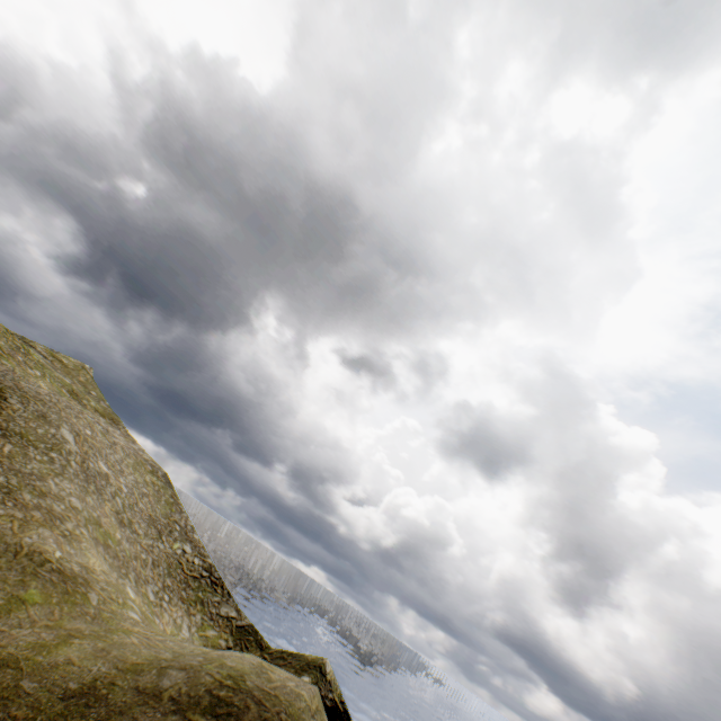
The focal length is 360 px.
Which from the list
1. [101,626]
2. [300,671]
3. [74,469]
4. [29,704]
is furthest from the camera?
[300,671]

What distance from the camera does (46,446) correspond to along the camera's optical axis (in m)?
27.9

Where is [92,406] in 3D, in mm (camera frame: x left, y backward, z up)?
(38130, -51375, -6502)

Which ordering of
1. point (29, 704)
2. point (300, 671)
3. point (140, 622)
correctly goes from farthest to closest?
point (300, 671) > point (140, 622) > point (29, 704)

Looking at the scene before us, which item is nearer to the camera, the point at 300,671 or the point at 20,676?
the point at 20,676

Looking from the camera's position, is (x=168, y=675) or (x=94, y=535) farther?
(x=94, y=535)

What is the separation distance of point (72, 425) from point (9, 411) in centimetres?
555

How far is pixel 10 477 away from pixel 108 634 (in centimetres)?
1309

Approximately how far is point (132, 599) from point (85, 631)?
7383 mm

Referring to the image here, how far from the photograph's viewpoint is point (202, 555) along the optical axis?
4022 centimetres

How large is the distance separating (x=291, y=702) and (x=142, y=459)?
41.0 m

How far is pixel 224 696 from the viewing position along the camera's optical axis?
1380 centimetres

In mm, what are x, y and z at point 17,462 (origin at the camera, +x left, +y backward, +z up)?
(22823, -23984, -6783)

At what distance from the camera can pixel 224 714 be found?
13.1 m

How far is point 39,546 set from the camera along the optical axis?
1906cm

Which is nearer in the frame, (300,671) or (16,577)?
(16,577)

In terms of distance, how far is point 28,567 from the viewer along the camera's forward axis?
17453 mm

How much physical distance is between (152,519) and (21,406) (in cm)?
1635

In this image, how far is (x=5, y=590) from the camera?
51.4 ft

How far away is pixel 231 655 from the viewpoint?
675 inches

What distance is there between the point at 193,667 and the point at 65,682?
4.26 metres

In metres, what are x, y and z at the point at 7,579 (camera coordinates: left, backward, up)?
(15.87, -16.20, -9.85)

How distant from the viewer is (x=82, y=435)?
109ft
